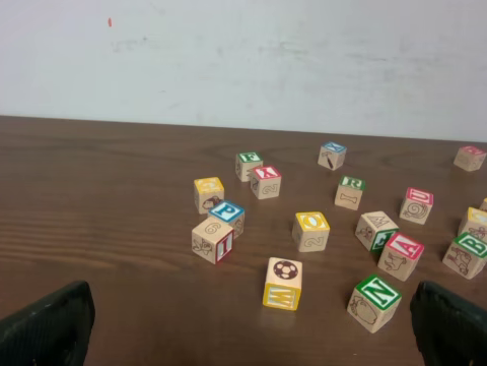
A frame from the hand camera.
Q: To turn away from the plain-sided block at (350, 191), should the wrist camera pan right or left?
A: left
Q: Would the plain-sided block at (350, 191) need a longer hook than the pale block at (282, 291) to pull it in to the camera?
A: yes
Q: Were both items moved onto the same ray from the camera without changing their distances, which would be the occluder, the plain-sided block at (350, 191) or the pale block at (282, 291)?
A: the pale block
